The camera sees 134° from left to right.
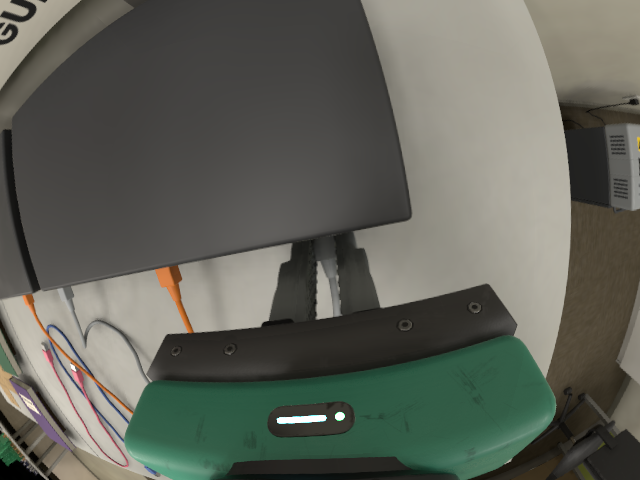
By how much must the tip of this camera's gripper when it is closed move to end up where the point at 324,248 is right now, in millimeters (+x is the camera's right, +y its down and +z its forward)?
(-1, 3, -9)

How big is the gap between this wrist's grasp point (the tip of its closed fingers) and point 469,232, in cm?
12.3

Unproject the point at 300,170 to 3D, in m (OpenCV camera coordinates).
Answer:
(-0.007, -0.026, 0.098)

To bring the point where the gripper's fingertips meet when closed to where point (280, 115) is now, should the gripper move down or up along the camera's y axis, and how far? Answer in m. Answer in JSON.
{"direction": "up", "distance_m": 0.048}

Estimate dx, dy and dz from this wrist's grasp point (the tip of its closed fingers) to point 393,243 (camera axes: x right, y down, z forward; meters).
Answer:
(0.053, 0.001, 0.040)

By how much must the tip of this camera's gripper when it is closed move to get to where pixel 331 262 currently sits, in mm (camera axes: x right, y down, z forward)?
(4, 11, -6)

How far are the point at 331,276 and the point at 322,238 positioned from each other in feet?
0.080

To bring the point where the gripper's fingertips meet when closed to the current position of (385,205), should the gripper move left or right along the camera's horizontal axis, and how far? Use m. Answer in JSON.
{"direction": "right", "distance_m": 0.021}

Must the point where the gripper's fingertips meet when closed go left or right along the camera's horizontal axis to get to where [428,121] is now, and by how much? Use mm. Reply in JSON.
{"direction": "right", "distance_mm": 78}

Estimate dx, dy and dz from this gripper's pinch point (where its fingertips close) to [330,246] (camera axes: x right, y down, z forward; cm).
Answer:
(0.3, 0.2, -1.0)

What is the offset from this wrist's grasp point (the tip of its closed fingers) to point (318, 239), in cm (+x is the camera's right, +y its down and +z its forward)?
(-0.4, -0.2, -1.0)

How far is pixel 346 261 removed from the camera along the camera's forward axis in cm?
12.3

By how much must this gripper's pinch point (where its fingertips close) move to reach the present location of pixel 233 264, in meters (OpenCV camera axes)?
(-0.074, 0.018, 0.051)

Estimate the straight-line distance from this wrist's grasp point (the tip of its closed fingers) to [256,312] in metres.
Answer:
0.103

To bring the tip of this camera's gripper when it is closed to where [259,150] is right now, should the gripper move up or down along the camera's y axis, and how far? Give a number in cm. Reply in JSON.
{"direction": "up", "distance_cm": 3.6}

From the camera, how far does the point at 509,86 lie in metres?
0.167

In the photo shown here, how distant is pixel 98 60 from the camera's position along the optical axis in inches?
3.46

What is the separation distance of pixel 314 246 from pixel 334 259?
0.015 meters

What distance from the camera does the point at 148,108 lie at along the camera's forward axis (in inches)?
3.71
